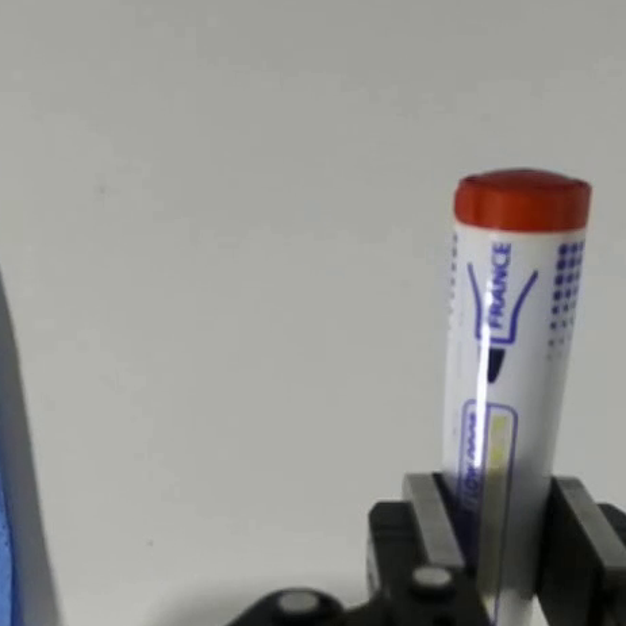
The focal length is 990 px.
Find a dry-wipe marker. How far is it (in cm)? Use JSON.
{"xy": [521, 208], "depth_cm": 13.5}
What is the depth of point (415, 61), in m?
0.274
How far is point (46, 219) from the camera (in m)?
0.298
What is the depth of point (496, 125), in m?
0.281
